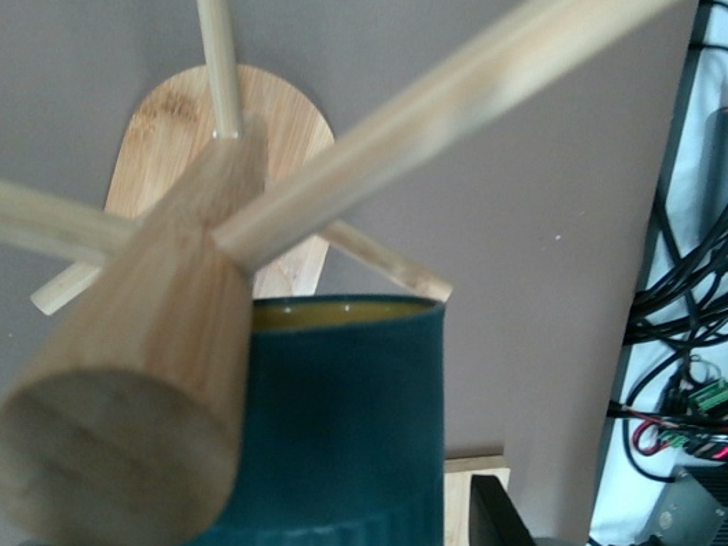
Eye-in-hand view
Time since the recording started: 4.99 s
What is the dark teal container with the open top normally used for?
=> holding drinks
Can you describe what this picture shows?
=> A wooden rack with pegs stands close to the camera beside a dark teal cup on a grey-brown surface, with black cables and electronics off to the right.
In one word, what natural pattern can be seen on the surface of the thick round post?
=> grain
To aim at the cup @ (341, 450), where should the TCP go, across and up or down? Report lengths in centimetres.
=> Right by 1.0 centimetres and up by 4.2 centimetres
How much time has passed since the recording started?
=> 4.99 s
